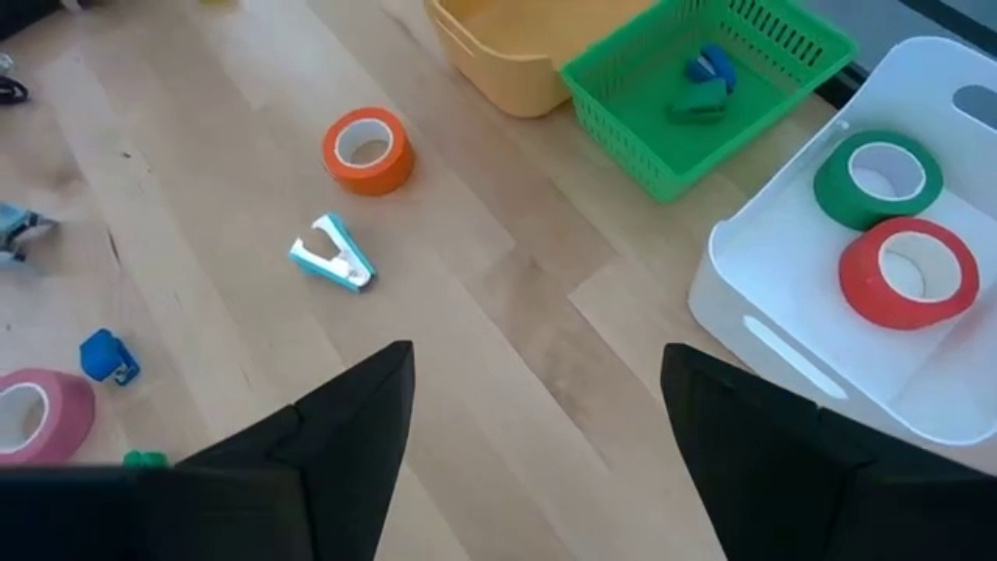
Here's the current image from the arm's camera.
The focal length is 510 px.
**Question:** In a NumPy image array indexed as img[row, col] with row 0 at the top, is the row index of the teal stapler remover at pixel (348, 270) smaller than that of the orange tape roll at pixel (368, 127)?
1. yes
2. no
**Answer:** 2.

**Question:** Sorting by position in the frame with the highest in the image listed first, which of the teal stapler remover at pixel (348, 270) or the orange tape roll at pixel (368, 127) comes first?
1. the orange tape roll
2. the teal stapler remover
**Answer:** 1.

